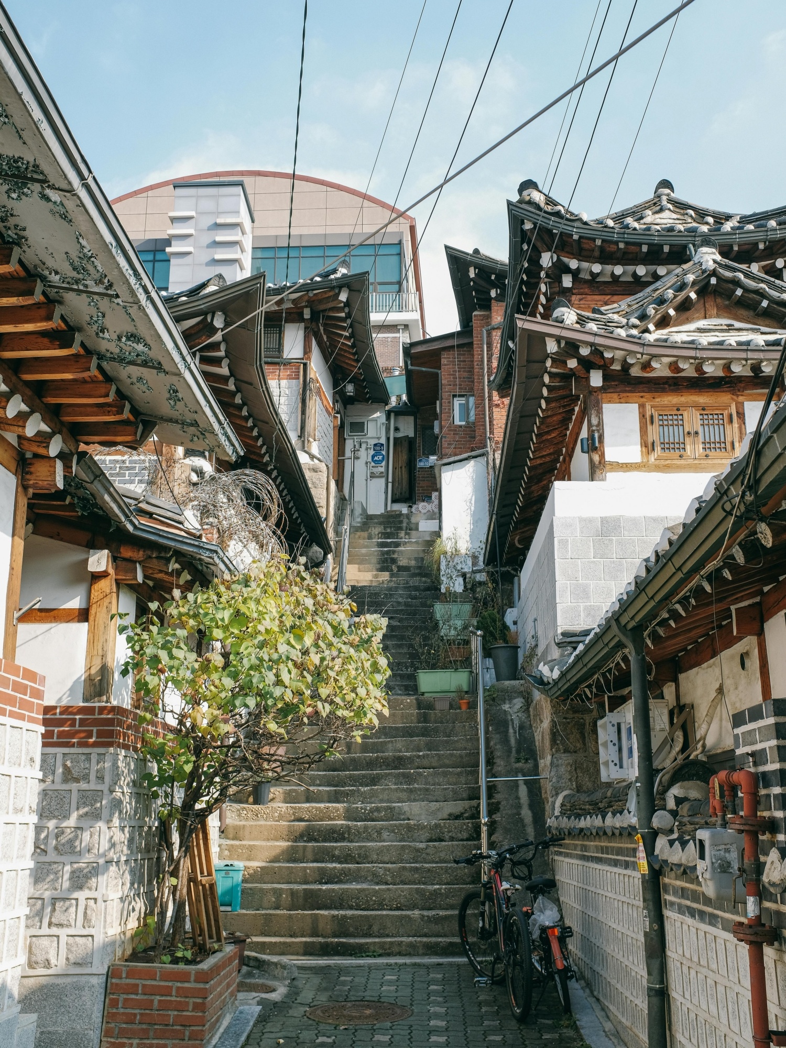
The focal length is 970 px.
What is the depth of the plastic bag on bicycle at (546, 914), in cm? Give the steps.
Edge pixels: (545, 896), (532, 939)
Real span ≈ 33.6 cm
Apparent span = √((545 − 532)² + (939 − 896)²) = 45 px
Depth = focal length × real span / apparent span = 970 × 33.6 / 45 = 724.3 cm
